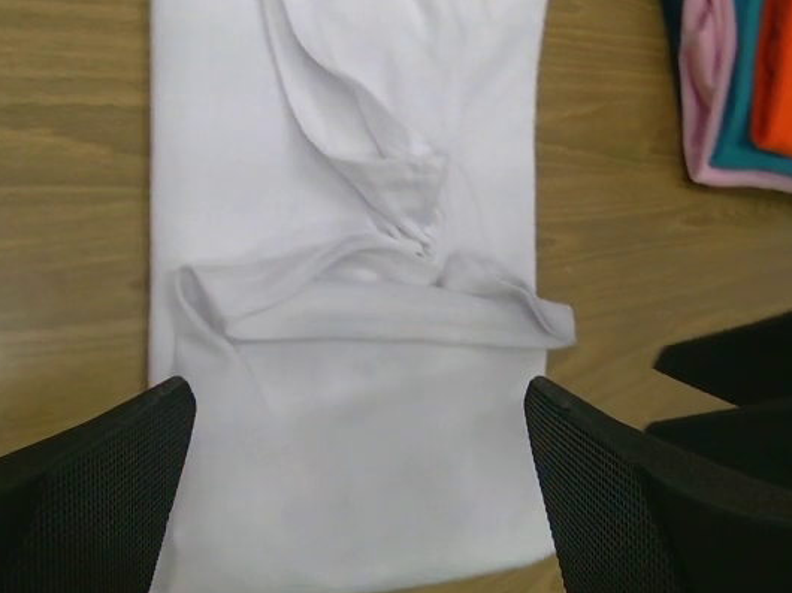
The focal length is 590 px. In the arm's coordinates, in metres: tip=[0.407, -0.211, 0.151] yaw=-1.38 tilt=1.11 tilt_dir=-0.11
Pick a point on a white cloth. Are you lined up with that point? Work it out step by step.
White cloth: at (351, 320)
Spot straight below the gripper: (222, 397)
Offset right in the picture ~ 0.057 m
Offset up in the picture ~ 0.036 m
Picture right, in the arm's axes = (cos(yaw), sin(yaw)) = (cos(-1.38), sin(-1.38)) = (0.190, -0.982)
Picture up, in the arm's axes = (-sin(yaw), cos(yaw)) = (0.982, 0.190)
Move = offset right * picture right + offset up * picture up = 0.057 * (0.190, -0.982) + 0.036 * (0.982, 0.190) = (0.046, -0.049) m
Goal = tip + move = (0.407, -0.211) + (0.046, -0.049) = (0.453, -0.260) m
Length of the move = sqrt(0.046**2 + (-0.049)**2) = 0.067 m
Lined up (within 0.02 m)? 0.067 >= 0.02, so no
